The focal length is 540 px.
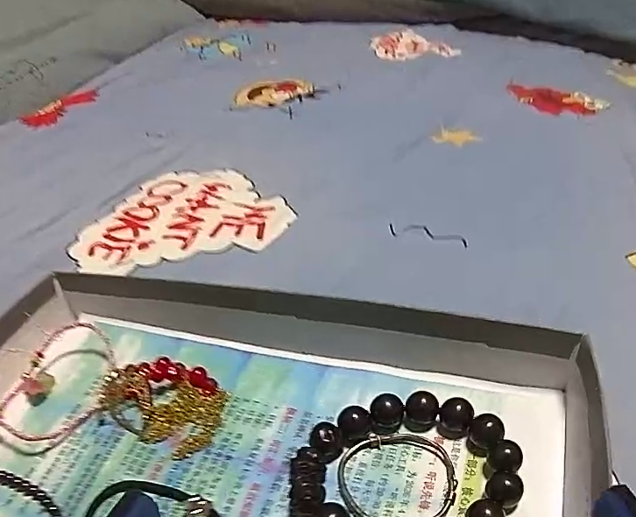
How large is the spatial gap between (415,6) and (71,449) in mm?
1000

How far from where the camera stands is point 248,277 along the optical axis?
32.7 centimetres

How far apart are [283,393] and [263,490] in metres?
0.053

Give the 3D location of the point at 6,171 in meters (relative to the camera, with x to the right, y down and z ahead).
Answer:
(-0.336, -0.106, 0.511)

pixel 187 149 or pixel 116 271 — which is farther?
pixel 187 149

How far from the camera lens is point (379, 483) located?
194 millimetres

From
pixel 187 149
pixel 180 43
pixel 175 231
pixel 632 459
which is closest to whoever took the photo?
pixel 632 459

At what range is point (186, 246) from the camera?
0.361 meters

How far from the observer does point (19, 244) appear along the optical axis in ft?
1.276

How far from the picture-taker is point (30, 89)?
69.6 cm

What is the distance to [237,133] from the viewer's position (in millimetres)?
536

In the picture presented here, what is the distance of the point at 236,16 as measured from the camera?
1107mm

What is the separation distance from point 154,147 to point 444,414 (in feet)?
1.390

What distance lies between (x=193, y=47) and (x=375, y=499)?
0.852 m

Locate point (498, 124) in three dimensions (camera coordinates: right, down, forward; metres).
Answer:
(0.183, -0.144, 0.530)

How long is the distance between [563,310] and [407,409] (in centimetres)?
12.1

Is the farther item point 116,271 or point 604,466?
point 116,271

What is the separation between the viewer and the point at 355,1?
3.298 feet

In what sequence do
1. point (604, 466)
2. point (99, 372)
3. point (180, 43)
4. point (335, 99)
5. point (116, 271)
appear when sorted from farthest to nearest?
point (180, 43) → point (335, 99) → point (116, 271) → point (99, 372) → point (604, 466)

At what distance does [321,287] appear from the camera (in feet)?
1.022

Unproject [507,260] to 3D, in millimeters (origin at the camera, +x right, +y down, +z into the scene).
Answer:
(116, -1, 319)

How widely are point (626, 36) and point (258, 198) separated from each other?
2.740 feet

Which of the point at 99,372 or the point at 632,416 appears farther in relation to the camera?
the point at 99,372
